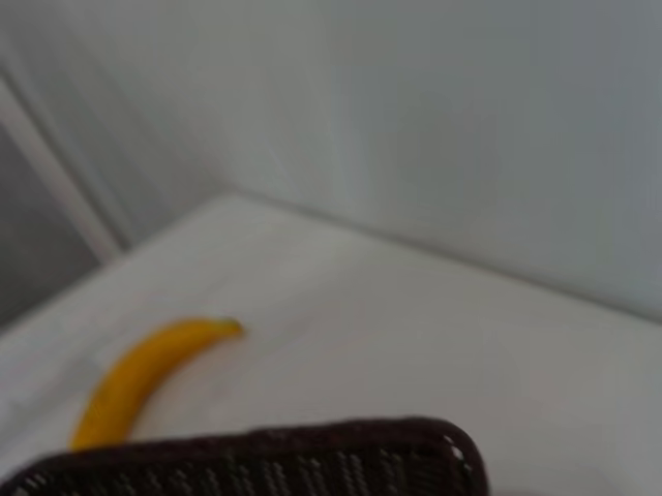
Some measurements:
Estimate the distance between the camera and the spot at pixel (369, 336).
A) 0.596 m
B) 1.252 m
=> A
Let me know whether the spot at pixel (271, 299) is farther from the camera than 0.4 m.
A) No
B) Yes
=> B
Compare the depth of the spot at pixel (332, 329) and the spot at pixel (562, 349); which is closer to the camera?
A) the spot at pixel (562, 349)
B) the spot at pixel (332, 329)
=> A
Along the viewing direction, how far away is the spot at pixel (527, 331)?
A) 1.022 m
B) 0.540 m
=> B
